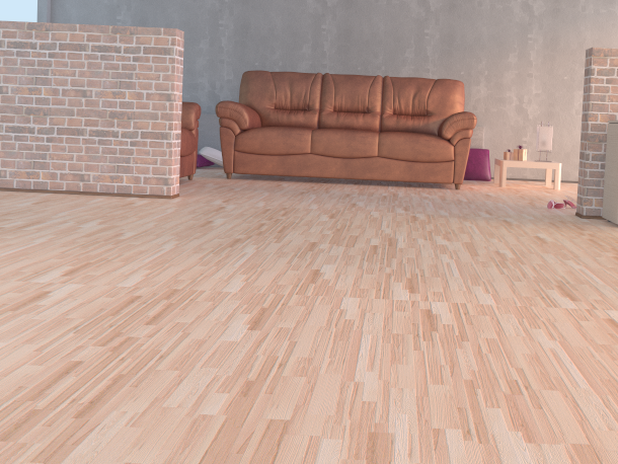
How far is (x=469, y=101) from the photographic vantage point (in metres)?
9.01

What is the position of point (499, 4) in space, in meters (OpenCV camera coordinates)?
(1.93, -2.30, 8.86)

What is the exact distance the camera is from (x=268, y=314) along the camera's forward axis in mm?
2515

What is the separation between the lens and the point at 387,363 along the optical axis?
2.05 meters

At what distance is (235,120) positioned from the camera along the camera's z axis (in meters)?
7.52

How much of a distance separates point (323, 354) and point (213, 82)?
7.43m

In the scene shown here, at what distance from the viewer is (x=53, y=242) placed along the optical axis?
3704mm

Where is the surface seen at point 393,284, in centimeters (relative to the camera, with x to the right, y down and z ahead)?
(29, 18, 303)

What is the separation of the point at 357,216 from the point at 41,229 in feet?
5.82

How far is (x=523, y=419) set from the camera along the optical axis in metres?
1.68

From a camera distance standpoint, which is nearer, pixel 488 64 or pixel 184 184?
pixel 184 184

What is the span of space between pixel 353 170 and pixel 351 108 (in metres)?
0.88

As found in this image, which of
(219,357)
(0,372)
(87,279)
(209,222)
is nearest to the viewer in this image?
(0,372)

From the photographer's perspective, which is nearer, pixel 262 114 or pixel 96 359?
pixel 96 359

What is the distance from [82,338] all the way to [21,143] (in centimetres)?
385

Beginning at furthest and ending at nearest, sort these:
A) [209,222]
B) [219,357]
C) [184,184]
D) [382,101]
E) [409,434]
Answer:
[382,101] → [184,184] → [209,222] → [219,357] → [409,434]

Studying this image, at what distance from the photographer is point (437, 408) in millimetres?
1738

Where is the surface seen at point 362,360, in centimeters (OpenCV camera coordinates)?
(12, 29, 207)

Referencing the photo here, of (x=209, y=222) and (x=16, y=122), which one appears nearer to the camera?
(x=209, y=222)

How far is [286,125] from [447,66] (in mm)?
1989

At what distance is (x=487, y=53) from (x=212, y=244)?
232 inches

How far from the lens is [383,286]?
9.80 ft

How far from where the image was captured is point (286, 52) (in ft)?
30.0
